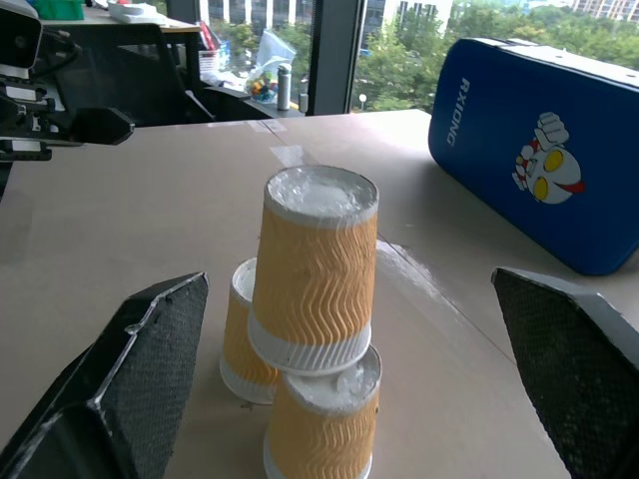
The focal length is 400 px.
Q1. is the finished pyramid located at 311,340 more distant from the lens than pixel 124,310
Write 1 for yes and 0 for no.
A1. 1

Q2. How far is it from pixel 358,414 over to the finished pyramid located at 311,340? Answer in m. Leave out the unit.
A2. 0.048

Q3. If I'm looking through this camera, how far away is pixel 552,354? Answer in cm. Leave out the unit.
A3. 7.7

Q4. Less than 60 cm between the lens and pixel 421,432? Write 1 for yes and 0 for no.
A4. 1

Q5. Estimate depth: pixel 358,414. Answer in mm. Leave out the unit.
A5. 187

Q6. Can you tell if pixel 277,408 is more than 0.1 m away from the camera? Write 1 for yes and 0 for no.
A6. 1

